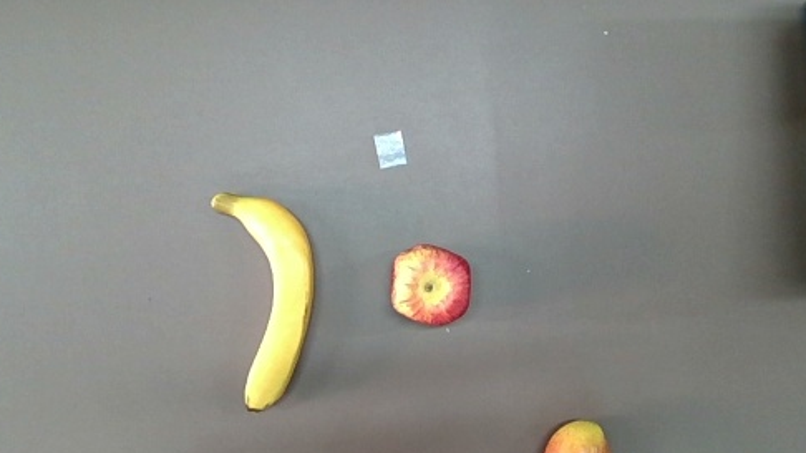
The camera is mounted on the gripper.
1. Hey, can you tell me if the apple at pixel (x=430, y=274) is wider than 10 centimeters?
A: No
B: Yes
A
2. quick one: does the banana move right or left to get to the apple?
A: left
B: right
B
